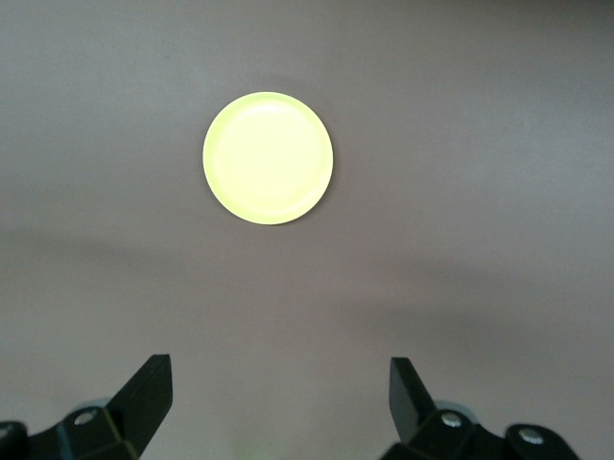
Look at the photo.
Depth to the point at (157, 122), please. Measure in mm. Approx. 532 mm.
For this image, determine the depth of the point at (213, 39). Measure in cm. Approx. 50.8 cm.
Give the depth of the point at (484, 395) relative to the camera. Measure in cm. Approx. 59.9 cm.
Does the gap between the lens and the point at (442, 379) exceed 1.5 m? No.
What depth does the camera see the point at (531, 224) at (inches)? Approx. 21.4 in.
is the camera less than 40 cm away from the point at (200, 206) No.
